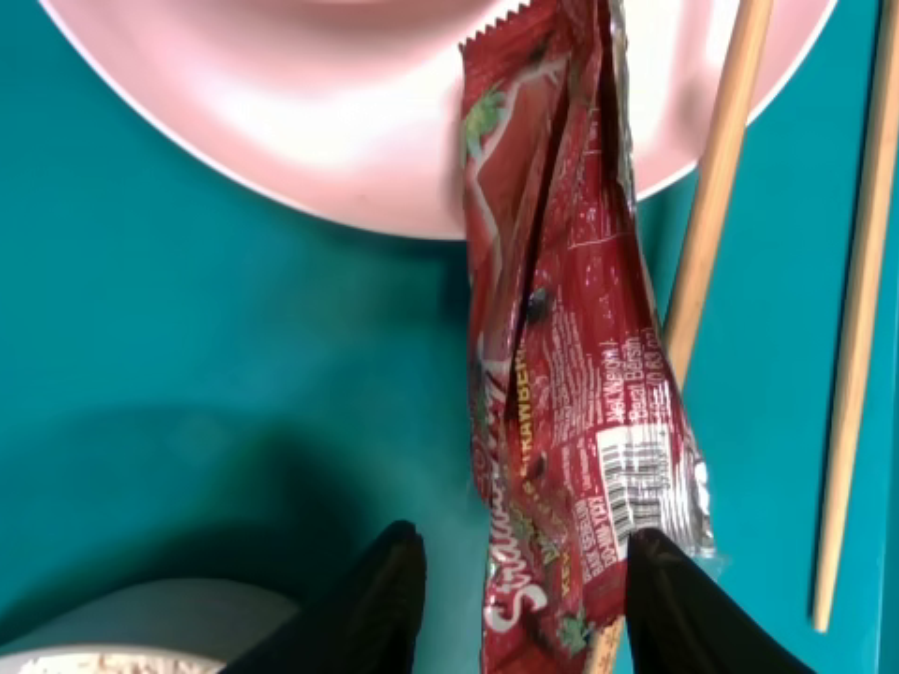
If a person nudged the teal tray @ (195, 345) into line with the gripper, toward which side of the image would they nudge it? right
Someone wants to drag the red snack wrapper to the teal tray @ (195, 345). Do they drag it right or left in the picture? left
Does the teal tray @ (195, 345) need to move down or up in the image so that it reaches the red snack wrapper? down
